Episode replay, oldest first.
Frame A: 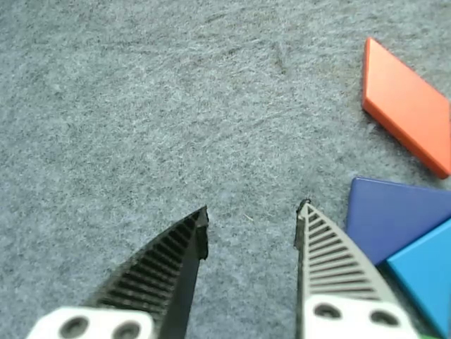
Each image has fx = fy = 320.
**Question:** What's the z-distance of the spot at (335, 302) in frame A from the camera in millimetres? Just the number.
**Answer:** 80

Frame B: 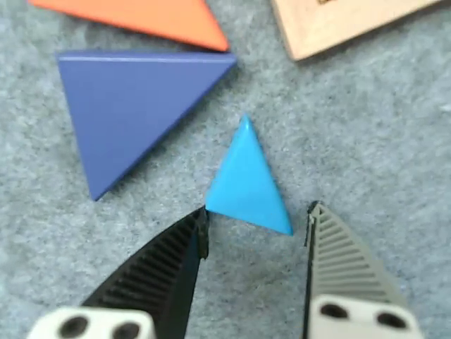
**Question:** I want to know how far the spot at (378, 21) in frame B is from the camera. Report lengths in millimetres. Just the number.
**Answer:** 79

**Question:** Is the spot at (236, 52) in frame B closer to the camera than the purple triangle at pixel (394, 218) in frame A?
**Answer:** Yep.

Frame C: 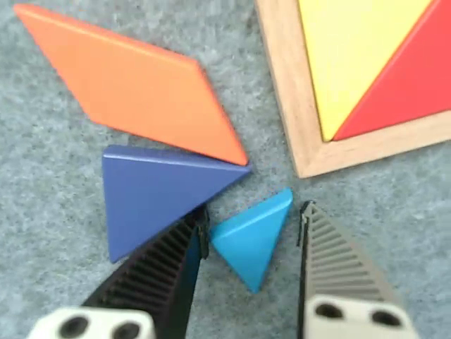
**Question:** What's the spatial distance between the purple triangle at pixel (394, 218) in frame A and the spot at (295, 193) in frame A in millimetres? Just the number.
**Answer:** 43

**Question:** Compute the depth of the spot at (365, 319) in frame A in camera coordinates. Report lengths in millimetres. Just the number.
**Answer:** 75

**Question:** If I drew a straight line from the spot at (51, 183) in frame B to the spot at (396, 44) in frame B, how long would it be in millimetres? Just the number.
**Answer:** 118

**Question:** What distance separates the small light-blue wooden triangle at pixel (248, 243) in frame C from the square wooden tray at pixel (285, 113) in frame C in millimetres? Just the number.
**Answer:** 50

